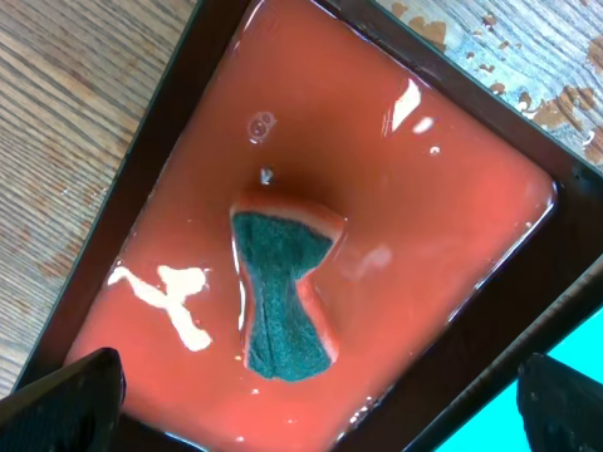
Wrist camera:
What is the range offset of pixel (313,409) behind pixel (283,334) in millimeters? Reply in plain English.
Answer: That's about 44 millimetres.
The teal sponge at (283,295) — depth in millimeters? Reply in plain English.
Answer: Roughly 199 millimetres.
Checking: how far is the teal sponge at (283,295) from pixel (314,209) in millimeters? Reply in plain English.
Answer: About 45 millimetres apart.
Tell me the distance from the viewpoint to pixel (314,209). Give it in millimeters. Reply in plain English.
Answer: It's roughly 201 millimetres from the lens.
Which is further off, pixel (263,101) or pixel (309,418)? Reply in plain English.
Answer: Pixel (309,418) lies farther out.
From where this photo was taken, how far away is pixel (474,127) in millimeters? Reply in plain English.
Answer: Depth: 184 millimetres.
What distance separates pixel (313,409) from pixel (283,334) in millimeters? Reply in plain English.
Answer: approx 75 millimetres
